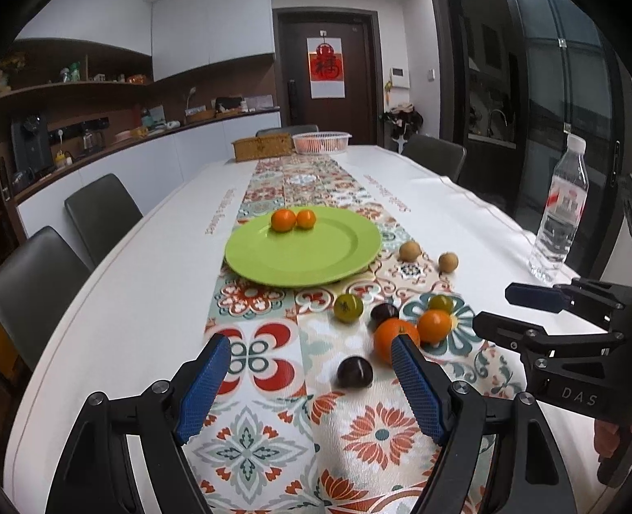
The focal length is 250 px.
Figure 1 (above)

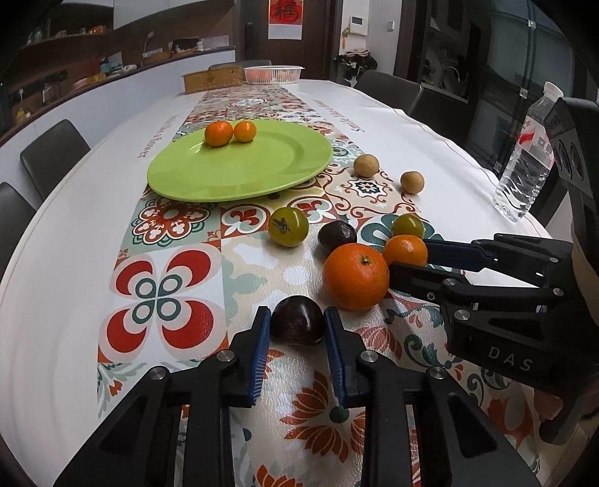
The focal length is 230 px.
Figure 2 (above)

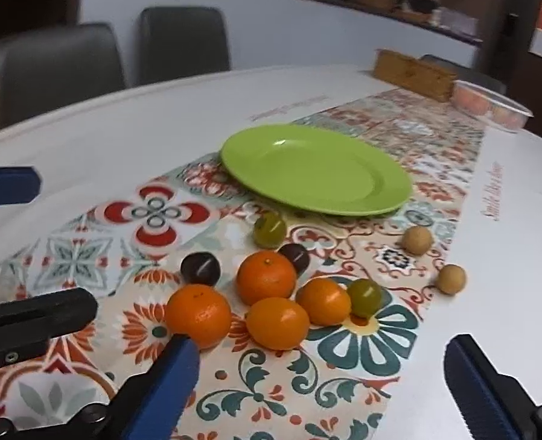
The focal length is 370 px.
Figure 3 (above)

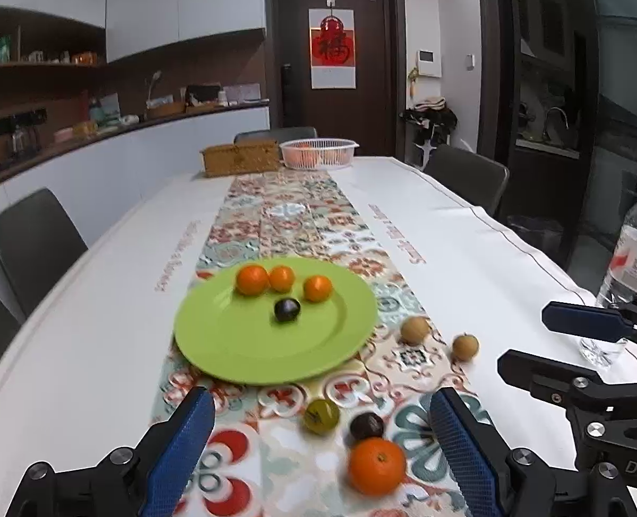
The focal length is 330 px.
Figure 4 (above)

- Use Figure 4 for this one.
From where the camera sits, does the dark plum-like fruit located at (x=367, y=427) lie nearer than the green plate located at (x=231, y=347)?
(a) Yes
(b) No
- (a) Yes
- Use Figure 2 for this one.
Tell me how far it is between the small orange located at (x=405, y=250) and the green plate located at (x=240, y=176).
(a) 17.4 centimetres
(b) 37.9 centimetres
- (a) 17.4 centimetres
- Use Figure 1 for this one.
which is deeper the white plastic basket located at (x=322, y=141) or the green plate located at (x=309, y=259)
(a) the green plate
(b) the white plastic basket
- (b) the white plastic basket
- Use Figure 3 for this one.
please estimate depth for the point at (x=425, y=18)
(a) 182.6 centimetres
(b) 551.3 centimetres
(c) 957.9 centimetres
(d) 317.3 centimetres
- (a) 182.6 centimetres
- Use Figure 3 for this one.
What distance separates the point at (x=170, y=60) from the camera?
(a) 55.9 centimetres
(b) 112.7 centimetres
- (b) 112.7 centimetres
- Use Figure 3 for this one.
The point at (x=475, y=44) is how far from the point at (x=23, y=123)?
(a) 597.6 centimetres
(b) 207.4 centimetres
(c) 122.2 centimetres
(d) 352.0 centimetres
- (b) 207.4 centimetres
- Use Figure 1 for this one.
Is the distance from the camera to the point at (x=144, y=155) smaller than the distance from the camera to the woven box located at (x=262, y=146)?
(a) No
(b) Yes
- (a) No
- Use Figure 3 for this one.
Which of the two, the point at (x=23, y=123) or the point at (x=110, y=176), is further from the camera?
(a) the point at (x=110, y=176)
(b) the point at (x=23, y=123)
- (b) the point at (x=23, y=123)
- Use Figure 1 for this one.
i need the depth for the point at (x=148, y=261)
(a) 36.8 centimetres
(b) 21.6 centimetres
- (a) 36.8 centimetres
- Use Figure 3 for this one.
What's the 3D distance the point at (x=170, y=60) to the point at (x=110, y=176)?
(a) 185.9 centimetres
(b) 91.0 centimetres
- (b) 91.0 centimetres
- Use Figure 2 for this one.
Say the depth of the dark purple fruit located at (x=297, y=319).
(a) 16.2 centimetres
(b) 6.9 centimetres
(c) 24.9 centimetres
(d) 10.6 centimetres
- (d) 10.6 centimetres
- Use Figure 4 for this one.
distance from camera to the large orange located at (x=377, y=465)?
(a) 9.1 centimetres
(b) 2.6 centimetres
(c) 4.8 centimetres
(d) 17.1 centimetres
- (d) 17.1 centimetres
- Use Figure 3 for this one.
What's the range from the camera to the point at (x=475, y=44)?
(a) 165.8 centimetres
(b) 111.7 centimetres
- (a) 165.8 centimetres
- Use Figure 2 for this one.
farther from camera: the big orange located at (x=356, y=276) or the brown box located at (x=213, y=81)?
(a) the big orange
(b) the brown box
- (b) the brown box
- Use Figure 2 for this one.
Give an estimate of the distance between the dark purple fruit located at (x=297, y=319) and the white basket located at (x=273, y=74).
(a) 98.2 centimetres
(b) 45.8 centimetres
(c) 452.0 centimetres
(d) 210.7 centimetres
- (a) 98.2 centimetres
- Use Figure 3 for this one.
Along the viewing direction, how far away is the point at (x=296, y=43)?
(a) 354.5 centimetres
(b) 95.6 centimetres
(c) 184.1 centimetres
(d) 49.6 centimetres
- (c) 184.1 centimetres
